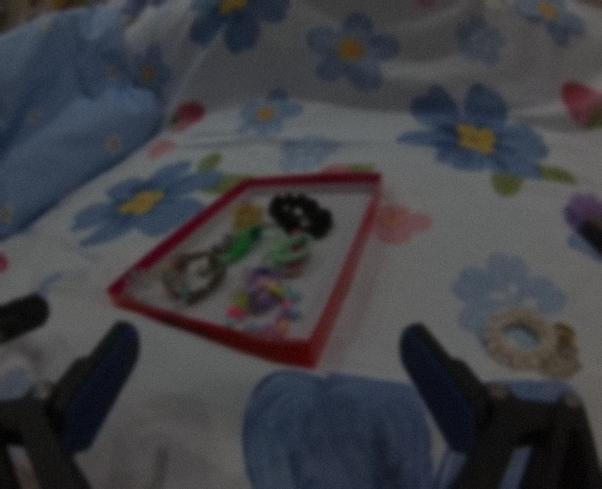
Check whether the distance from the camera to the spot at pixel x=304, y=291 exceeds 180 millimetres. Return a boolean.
True

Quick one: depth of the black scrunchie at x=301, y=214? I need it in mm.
383

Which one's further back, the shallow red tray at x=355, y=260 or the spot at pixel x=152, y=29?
spot at pixel x=152, y=29

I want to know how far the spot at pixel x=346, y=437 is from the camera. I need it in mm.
134

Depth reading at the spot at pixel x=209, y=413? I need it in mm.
150

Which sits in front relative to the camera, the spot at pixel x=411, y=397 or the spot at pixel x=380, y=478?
spot at pixel x=380, y=478

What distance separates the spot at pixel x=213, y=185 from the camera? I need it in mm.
498

